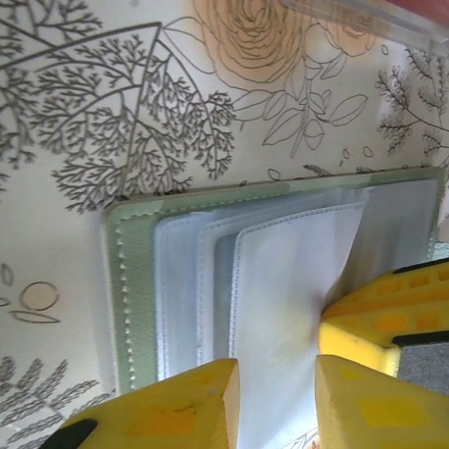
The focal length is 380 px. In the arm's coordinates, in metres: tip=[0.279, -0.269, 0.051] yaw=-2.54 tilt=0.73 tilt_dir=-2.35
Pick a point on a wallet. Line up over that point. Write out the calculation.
Wallet: at (229, 272)
Where the gripper would land: (207, 324)
Error right in the picture: about 0.008 m
Error up in the picture: about 0.015 m
Picture right, in the arm's axes = (cos(yaw), sin(yaw)) = (cos(-2.54), sin(-2.54)) = (-0.824, -0.566)
Picture up, in the arm's axes = (-sin(yaw), cos(yaw)) = (0.566, -0.824)
Move = error right * picture right + error up * picture up = 0.008 * (-0.824, -0.566) + 0.015 * (0.566, -0.824) = (0.002, -0.017) m
Goal = tip + move = (0.279, -0.269) + (0.002, -0.017) = (0.281, -0.286) m
Distance to move = sqrt(0.002^2 + (-0.017)^2) = 0.017 m
Already lined up (within 0.02 m)? 0.017 < 0.02, so yes
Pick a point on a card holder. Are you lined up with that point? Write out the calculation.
Card holder: at (290, 259)
Where the gripper would land: (207, 324)
Error right in the picture: about 0.033 m
Error up in the picture: about 0.013 m
Picture right, in the arm's axes = (cos(yaw), sin(yaw)) = (cos(-2.54), sin(-2.54)) = (-0.824, -0.566)
Picture up, in the arm's axes = (-sin(yaw), cos(yaw)) = (0.566, -0.824)
Move = error right * picture right + error up * picture up = 0.033 * (-0.824, -0.566) + 0.013 * (0.566, -0.824) = (-0.020, -0.029) m
Goal = tip + move = (0.279, -0.269) + (-0.020, -0.029) = (0.259, -0.298) m
Distance to move = sqrt((-0.020)^2 + (-0.029)^2) = 0.035 m
Lined up (within 0.02 m)? 0.035 >= 0.02, so no
